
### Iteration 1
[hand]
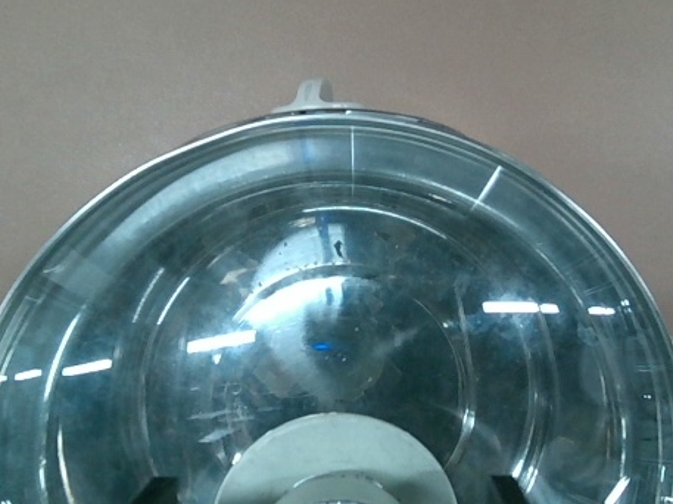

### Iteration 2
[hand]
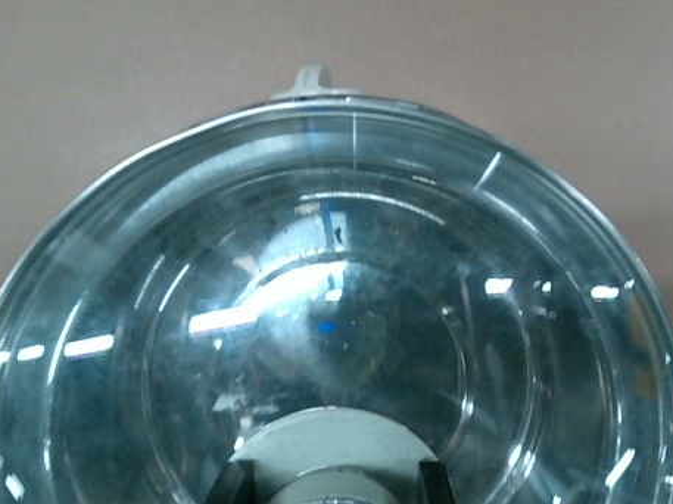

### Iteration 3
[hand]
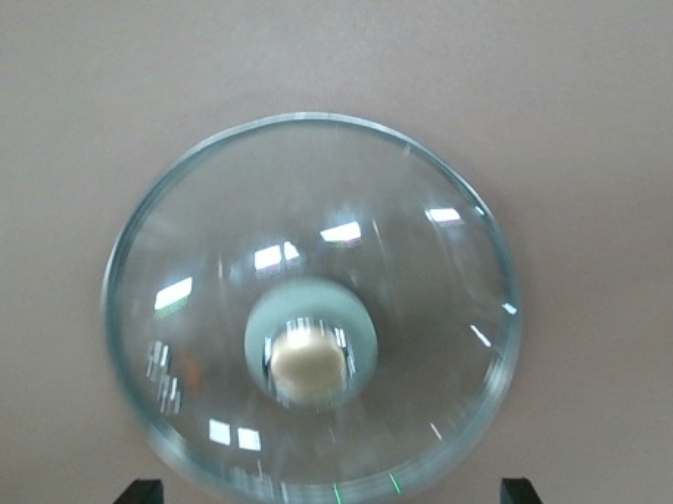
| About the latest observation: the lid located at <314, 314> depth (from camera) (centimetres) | 32 |
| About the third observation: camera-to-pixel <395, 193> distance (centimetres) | 32 |
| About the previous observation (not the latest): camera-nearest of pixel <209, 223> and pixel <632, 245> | pixel <209, 223> |
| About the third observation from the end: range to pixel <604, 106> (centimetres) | 32 |
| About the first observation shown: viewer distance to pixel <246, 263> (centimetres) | 18 |
